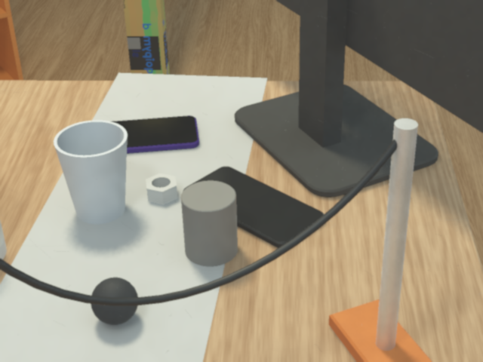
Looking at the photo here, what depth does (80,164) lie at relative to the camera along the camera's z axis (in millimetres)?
829

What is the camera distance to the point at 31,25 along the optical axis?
289.4 cm

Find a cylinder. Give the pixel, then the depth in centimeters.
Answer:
(210,223), 78.8 centimeters

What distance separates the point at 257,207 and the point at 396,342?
23.8cm

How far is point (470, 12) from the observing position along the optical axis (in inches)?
28.68

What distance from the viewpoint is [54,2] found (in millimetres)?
3065

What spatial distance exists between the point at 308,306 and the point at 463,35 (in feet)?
0.911

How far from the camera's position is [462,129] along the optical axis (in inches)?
87.84

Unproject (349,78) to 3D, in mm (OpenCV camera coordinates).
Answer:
(320, -304, 2499)

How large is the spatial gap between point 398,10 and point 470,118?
0.436 ft

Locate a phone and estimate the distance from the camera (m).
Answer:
(265, 207), 0.884 m

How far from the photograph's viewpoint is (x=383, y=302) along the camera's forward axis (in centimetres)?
67.2

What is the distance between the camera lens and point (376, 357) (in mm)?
691

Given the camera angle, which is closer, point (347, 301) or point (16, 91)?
point (347, 301)

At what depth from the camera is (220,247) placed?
0.807 metres

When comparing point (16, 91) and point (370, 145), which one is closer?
point (370, 145)

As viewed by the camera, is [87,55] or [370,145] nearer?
[370,145]

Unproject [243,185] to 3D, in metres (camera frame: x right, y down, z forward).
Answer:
(0.002, 0.005, 0.919)

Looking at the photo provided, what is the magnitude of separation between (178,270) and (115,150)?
134 mm
